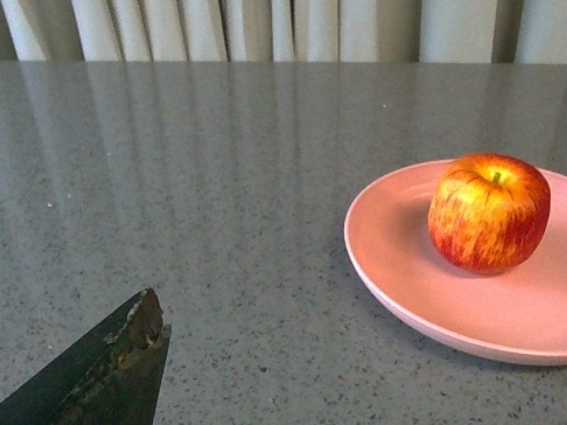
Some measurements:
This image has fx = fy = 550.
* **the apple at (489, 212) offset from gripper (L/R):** 7.9 centimetres right
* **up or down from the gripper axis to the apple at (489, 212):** down
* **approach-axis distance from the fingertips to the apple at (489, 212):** 17.5 centimetres
